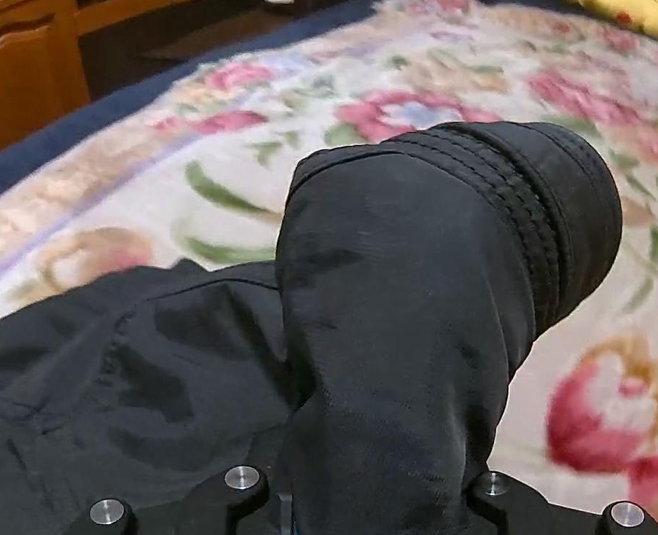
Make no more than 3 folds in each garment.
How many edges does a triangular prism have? Nine edges
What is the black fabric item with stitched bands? A garment, probably a jacket
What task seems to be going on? A gripper seems to be handling or folding a piece of clothing on a bed.
From this vantage point, how far off is pixel x=42, y=390? A rough figure will do. around 7 inches
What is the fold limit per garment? Each garment may have at most 3 folds.
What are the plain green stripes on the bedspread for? It isn't striped; it has a floral print
